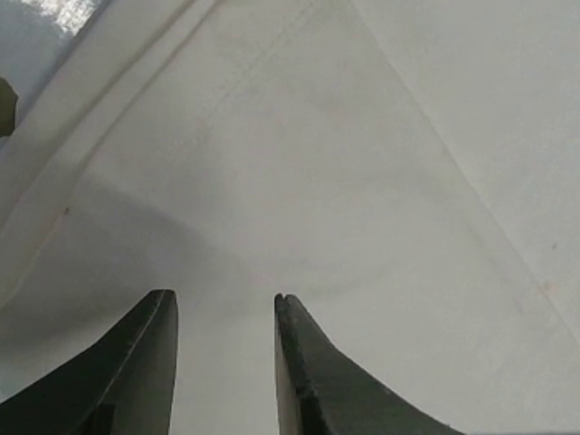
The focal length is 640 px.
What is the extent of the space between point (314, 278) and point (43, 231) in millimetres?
87

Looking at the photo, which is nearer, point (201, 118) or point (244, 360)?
point (201, 118)

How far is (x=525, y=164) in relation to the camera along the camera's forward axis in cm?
24.0

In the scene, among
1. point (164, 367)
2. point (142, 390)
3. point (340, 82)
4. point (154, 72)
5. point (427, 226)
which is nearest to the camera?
point (142, 390)

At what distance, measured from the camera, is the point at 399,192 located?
0.210 m

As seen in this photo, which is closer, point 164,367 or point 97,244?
point 164,367

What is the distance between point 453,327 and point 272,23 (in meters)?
0.146

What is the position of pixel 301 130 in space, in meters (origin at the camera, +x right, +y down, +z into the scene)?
(0.003, -0.025, 0.180)

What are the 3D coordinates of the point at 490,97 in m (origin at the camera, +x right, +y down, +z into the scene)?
(0.068, -0.041, 0.218)

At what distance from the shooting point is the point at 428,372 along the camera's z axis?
255 millimetres

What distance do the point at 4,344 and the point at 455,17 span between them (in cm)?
15.9

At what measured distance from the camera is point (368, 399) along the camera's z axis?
0.087 metres

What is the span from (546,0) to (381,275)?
4.25 inches

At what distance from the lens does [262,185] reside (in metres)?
0.180

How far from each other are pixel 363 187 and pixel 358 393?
0.385ft

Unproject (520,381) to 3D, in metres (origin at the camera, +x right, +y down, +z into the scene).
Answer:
(0.104, 0.074, 0.295)

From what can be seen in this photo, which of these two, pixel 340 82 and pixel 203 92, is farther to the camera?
pixel 340 82

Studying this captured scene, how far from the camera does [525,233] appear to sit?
10.07 inches

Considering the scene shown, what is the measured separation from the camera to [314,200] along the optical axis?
7.56 inches

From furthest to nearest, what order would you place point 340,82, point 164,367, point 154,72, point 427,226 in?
point 427,226, point 340,82, point 154,72, point 164,367

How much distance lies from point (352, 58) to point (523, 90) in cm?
7.9

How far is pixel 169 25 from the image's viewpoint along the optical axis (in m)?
0.150

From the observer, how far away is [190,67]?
0.157 meters
